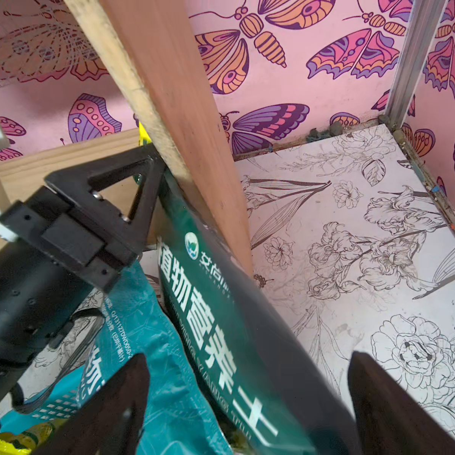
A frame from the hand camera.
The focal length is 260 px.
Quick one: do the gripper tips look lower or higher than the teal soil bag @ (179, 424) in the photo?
higher
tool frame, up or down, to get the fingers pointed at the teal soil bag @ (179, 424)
down
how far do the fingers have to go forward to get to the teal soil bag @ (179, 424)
3.8 centimetres
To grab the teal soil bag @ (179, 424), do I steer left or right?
left
